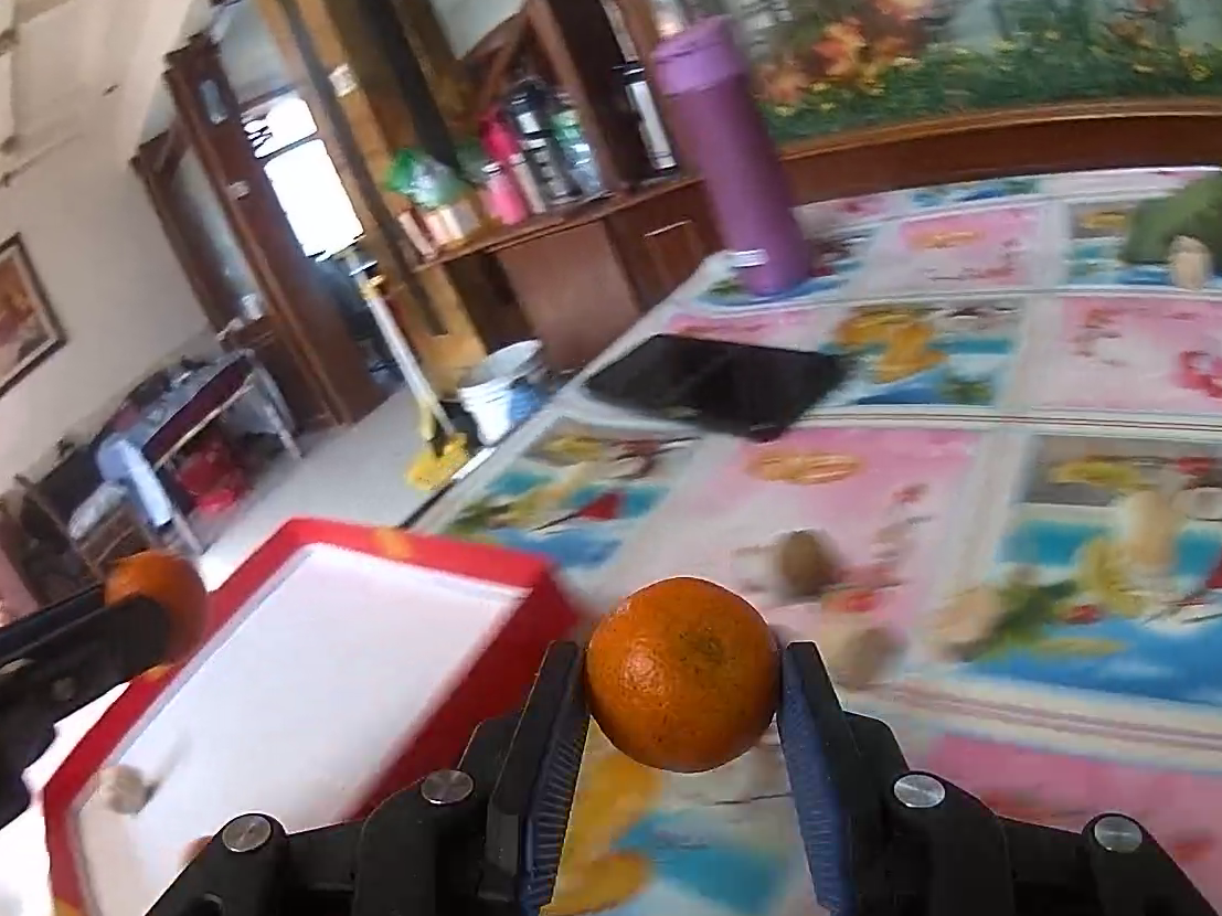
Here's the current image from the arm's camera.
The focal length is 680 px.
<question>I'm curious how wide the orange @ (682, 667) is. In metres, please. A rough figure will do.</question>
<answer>0.03 m</answer>
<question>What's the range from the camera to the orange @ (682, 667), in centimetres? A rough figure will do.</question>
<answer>11 cm</answer>
